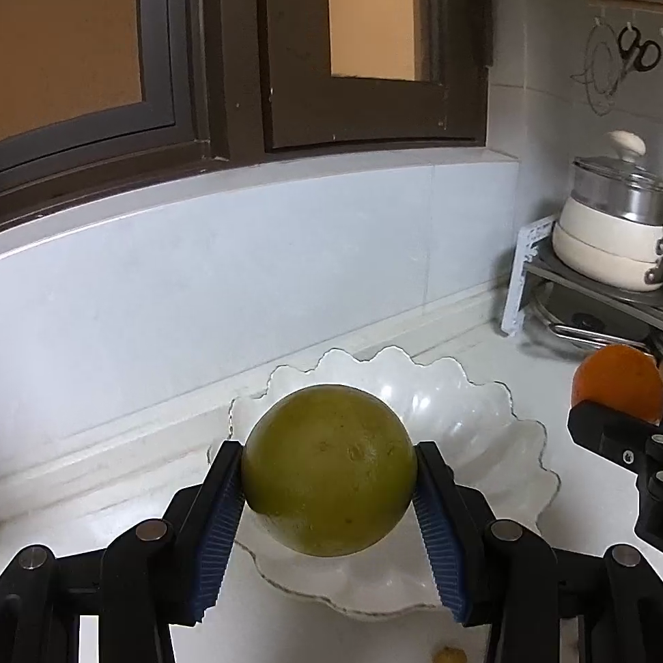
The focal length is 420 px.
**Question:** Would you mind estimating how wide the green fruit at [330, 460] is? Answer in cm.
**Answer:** Just about 4.3 centimeters.

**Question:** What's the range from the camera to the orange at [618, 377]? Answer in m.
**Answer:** It's roughly 0.137 meters from the lens.

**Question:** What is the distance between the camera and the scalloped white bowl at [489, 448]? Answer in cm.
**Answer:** About 36.4 centimeters.

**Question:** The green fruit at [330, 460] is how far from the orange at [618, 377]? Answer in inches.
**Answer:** approx 4.9 inches

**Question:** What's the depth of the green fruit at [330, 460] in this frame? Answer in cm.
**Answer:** Maybe 9.2 centimeters.

